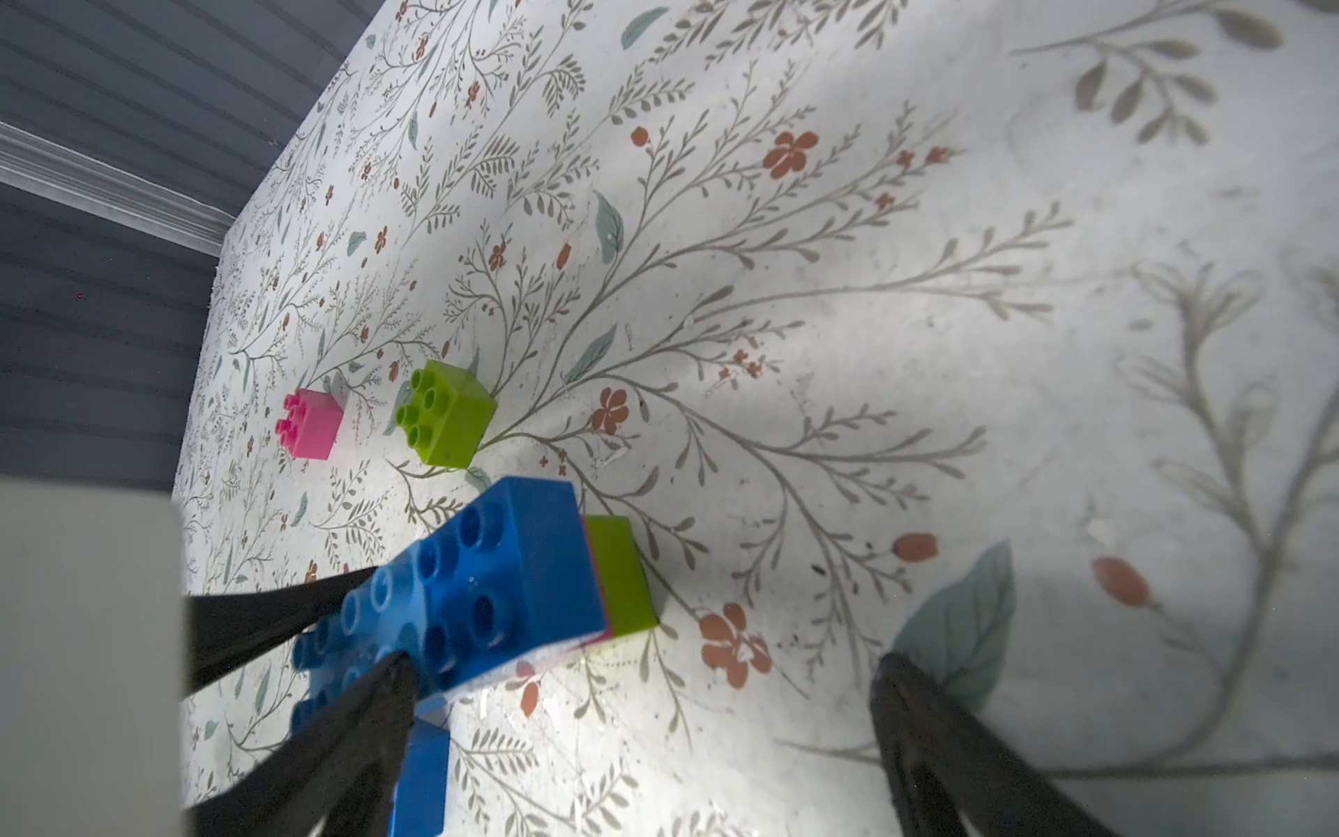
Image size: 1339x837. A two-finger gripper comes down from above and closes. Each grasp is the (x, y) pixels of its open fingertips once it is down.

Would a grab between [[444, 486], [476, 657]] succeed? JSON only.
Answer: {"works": false, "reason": "misses"}

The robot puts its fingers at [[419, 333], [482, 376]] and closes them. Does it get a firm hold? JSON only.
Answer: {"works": false, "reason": "finger_hits_object"}

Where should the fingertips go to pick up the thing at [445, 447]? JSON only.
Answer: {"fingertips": [[439, 356], [490, 468]]}

